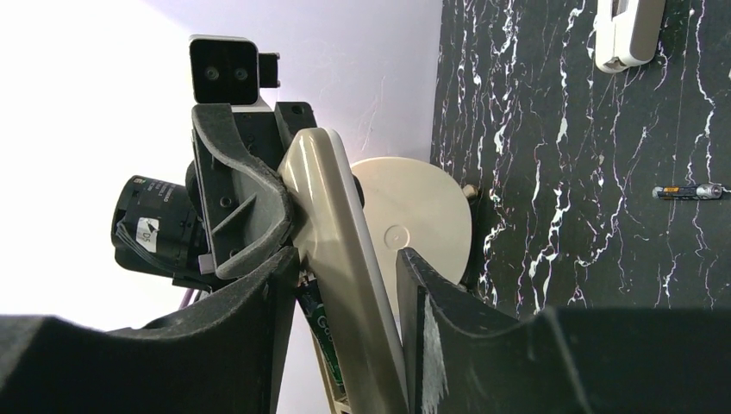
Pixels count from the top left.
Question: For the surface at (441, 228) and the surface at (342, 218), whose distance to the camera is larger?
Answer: Of the surface at (441, 228) and the surface at (342, 218), the camera is farther from the surface at (441, 228).

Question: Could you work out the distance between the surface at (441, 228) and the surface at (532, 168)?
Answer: The 3D distance between the surface at (441, 228) and the surface at (532, 168) comes to 14.9 cm.

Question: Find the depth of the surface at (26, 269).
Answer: The surface at (26, 269) sits 64.9 cm from the camera.

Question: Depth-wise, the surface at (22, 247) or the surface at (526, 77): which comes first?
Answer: For the surface at (22, 247) versus the surface at (526, 77), closer to the camera is the surface at (526, 77).

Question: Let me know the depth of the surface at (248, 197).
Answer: In this image, the depth of the surface at (248, 197) is roughly 18.2 cm.

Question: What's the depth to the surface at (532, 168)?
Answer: From the viewpoint of this photo, the surface at (532, 168) is 45.6 cm away.

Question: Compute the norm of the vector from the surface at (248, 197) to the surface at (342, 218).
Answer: As the crow flies, the surface at (248, 197) to the surface at (342, 218) is 6.9 cm.

